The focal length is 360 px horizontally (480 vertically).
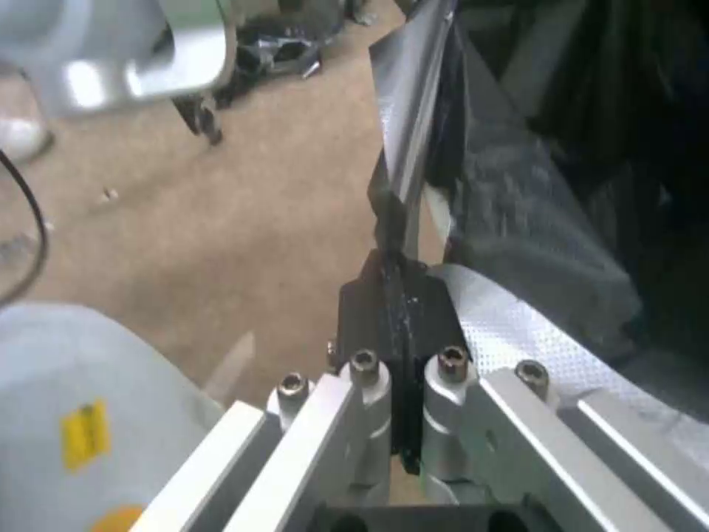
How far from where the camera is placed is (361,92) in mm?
847

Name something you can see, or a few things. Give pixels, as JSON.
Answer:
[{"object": "bag", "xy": [413, 134]}]

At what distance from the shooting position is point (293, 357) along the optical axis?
0.552 meters

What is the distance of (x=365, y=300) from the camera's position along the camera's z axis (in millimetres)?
122
